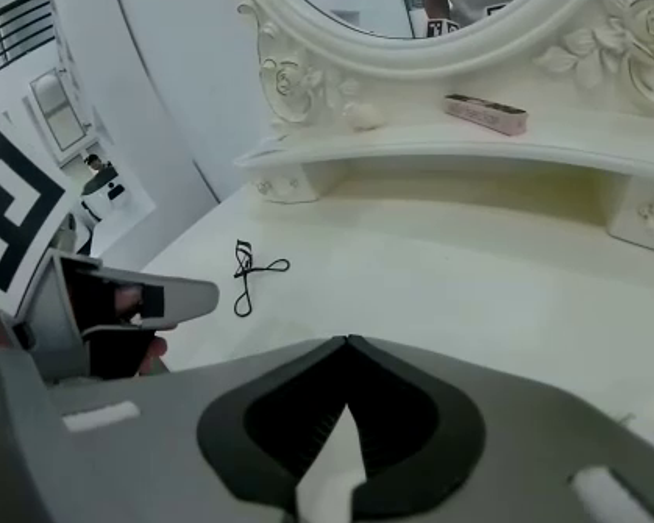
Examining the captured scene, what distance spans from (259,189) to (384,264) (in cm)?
27.9

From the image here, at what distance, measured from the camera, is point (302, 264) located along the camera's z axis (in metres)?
0.280

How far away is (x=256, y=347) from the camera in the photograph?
0.219 metres

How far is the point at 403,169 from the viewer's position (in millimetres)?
346

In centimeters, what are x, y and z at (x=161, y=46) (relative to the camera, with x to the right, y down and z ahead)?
(-58.8, -68.2, 50.9)

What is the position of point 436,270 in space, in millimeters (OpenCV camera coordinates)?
(100, 11, 205)

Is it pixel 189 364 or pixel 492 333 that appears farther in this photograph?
pixel 189 364

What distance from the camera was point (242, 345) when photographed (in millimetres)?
226

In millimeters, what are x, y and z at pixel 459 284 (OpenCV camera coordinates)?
(113, 23, 185)

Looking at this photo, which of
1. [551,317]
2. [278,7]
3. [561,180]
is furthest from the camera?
[278,7]

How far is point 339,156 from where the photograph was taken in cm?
26.6

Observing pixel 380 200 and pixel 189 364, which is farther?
pixel 380 200

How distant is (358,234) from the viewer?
0.926 feet

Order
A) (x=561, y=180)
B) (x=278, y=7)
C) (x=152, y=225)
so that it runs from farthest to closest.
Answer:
(x=152, y=225)
(x=278, y=7)
(x=561, y=180)

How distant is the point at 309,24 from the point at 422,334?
412 mm

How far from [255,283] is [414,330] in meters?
0.191

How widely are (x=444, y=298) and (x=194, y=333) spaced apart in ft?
0.875

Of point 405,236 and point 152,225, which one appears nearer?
point 405,236

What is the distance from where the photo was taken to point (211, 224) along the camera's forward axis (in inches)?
18.42

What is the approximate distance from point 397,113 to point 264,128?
0.329m

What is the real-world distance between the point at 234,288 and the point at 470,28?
410 mm

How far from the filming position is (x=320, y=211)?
351 millimetres

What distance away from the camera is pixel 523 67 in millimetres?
149
